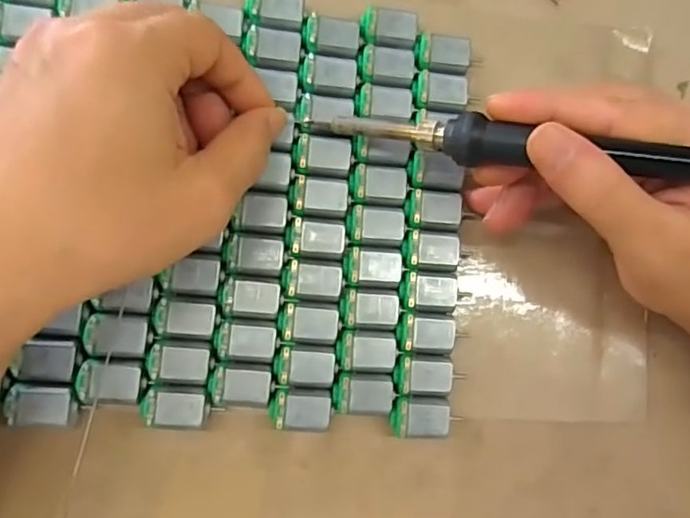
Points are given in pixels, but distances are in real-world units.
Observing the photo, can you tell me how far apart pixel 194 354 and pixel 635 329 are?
0.21 metres

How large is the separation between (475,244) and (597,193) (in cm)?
9.0

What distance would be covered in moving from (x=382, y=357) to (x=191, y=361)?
84 millimetres

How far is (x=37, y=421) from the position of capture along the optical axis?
0.26m

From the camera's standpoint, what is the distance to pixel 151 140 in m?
0.20

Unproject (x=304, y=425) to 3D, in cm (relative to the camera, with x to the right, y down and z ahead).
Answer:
(-1.7, 7.4, 26.1)

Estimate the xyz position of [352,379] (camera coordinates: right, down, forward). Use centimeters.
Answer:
(0.4, 5.4, 26.4)

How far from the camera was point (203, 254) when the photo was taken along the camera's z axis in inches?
10.54

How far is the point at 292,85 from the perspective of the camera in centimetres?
27.8

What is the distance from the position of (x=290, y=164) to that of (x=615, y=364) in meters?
0.19

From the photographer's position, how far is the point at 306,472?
273mm

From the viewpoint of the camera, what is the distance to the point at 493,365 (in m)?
0.28

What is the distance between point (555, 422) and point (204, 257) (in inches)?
7.21

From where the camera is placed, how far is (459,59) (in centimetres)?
28.3

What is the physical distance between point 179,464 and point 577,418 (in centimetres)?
18.8

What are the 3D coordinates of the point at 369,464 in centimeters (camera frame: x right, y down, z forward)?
(1.2, 9.7, 27.5)

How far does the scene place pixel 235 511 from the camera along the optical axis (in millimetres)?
270

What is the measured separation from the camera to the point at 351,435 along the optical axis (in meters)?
0.28
